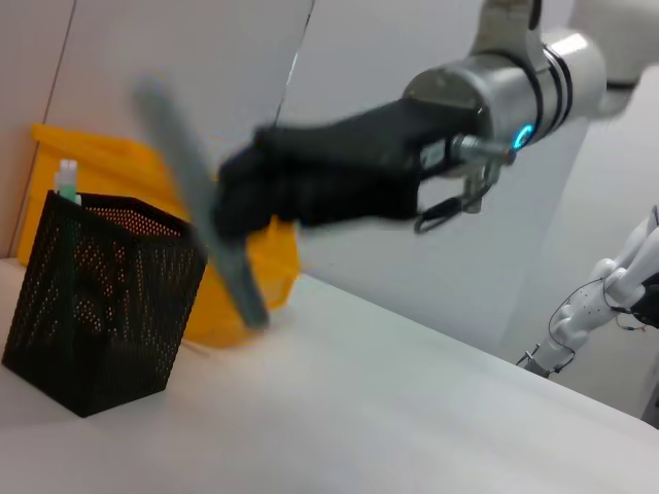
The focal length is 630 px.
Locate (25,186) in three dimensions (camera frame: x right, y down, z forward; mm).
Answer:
(-258, -55, 549)

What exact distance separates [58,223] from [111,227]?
0.037m

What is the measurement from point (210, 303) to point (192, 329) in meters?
0.031

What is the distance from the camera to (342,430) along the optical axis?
1.465 ft

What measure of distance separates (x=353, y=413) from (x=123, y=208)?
0.228 meters

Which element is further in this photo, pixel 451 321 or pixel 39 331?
pixel 451 321

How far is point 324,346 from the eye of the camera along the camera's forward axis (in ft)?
2.018

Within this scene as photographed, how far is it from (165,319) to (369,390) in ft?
0.730

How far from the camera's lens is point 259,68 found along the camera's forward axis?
2.715ft

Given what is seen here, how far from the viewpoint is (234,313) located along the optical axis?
48.5 cm

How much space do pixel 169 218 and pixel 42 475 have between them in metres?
0.173

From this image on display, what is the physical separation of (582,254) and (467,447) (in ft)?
7.003

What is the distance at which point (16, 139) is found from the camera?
0.524 meters

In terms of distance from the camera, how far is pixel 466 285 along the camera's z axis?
0.853 metres

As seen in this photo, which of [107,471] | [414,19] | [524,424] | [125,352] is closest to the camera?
[107,471]

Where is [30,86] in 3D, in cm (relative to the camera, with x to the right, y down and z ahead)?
(-23.8, -13.3, 51.7)

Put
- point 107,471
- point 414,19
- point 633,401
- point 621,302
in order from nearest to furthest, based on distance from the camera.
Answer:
point 107,471 → point 414,19 → point 621,302 → point 633,401

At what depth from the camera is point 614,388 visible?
2305 millimetres

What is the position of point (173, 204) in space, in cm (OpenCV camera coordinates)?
(-11.6, -3.5, 48.8)

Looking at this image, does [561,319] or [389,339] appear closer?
[389,339]

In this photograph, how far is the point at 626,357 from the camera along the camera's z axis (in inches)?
89.98

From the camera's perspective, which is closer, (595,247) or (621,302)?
(621,302)

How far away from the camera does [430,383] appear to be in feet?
2.014
